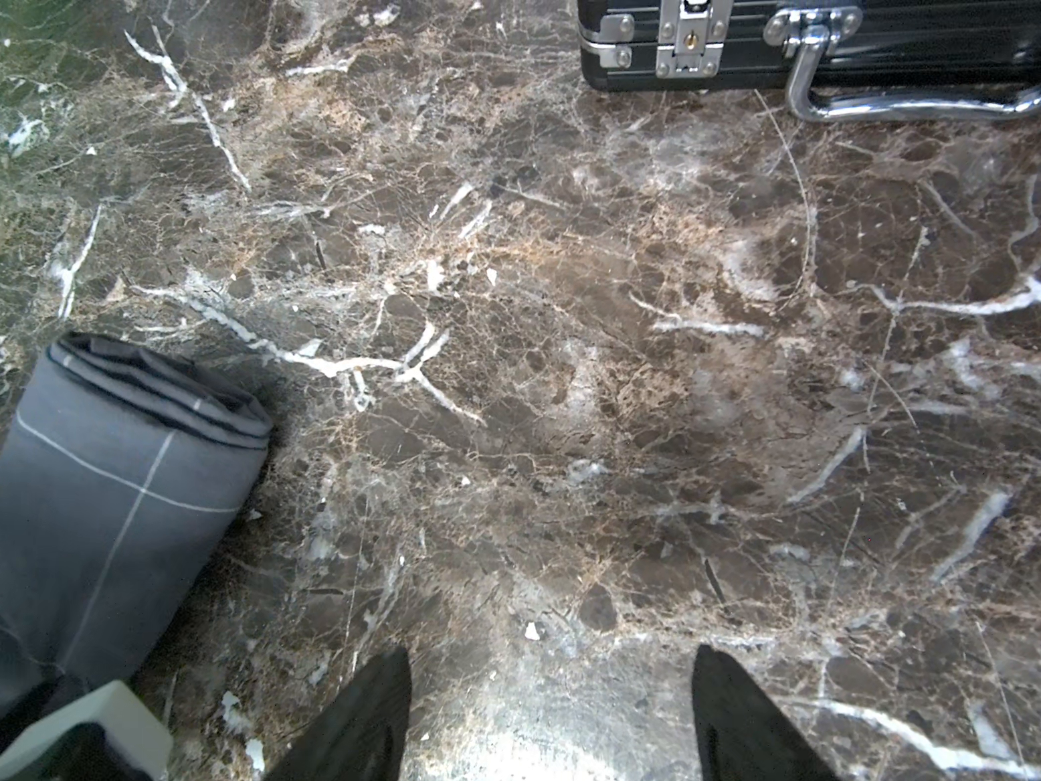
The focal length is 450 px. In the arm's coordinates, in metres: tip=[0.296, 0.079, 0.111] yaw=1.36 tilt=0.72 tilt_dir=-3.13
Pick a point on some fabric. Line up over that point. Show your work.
Fabric: at (134, 450)
Spot straight below the gripper: (593, 596)
Offset right in the picture ≈ -0.174 m
Offset up in the picture ≈ 0.053 m
Picture right, in the arm's axes = (cos(yaw), sin(yaw)) = (cos(1.36), sin(1.36)) = (0.209, 0.978)
Picture up, in the arm's axes = (-sin(yaw), cos(yaw)) = (-0.978, 0.209)
Move = offset right × picture right + offset up × picture up = -0.174 × (0.209, 0.978) + 0.053 × (-0.978, 0.209) = (-0.088, -0.159) m
New position = tip + move = (0.296, 0.079) + (-0.088, -0.159) = (0.208, -0.080) m
Distance to move = √((-0.088)² + (-0.159)²) = 0.182 m
Lined up before moving (within 0.02 m)? 0.182 ≥ 0.02, so no
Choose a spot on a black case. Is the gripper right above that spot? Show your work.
Black case: at (919, 43)
Spot straight below the gripper: (593, 596)
Offset right in the picture ≈ 0.141 m
Offset up in the picture ≈ 0.207 m
Picture right, in the arm's axes = (cos(yaw), sin(yaw)) = (cos(1.36), sin(1.36)) = (0.209, 0.978)
Picture up, in the arm's axes = (-sin(yaw), cos(yaw)) = (-0.978, 0.209)
Move = offset right × picture right + offset up × picture up = 0.141 × (0.209, 0.978) + 0.207 × (-0.978, 0.209) = (-0.173, 0.181) m
New position = tip + move = (0.296, 0.079) + (-0.173, 0.181) = (0.123, 0.260) m
Distance to move = √((-0.173)² + 0.181²) = 0.250 m
Lined up (within 0.02 m)? 0.250 ≥ 0.02, so no
